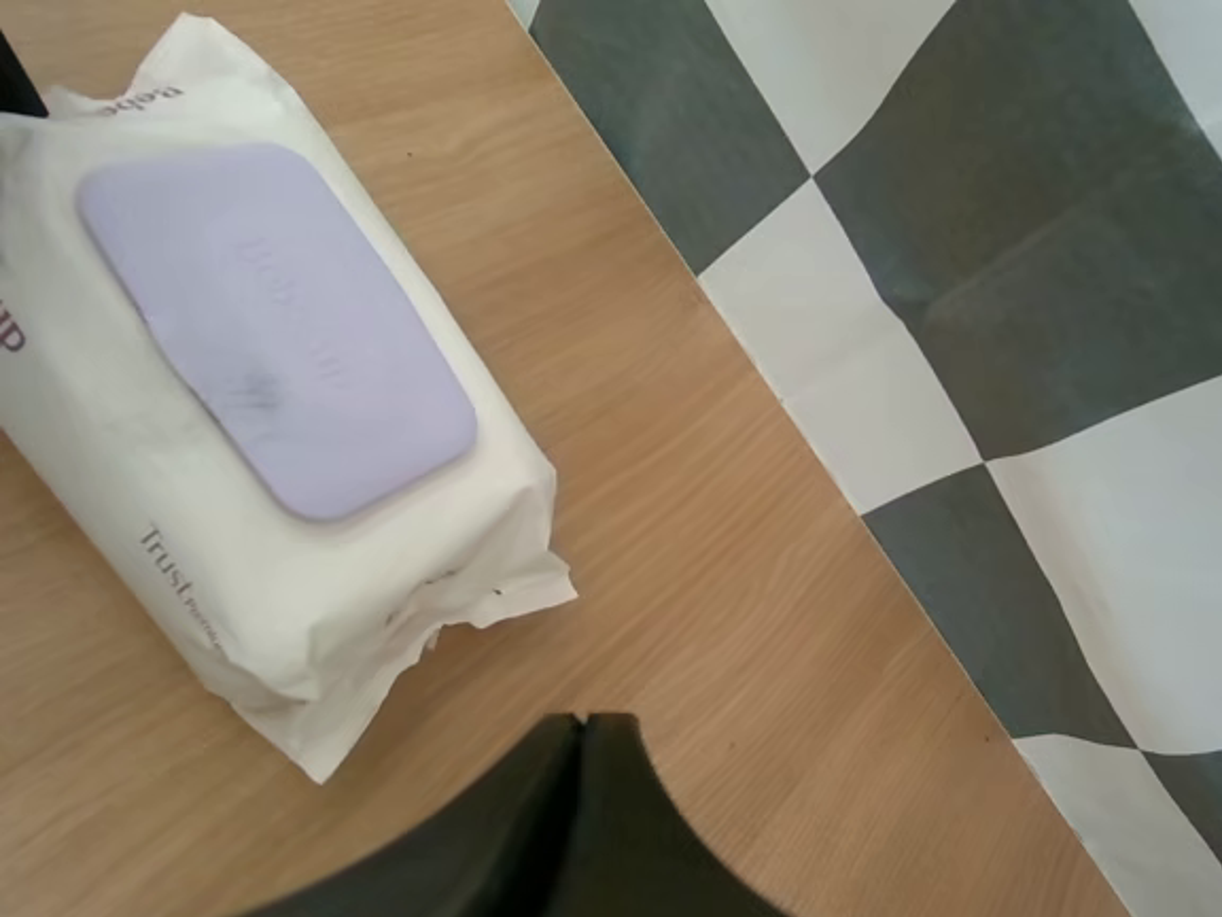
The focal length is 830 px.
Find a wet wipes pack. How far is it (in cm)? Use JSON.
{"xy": [247, 393], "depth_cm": 21.3}
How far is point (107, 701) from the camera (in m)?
0.241
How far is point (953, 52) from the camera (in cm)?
28.3
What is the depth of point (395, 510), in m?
0.232
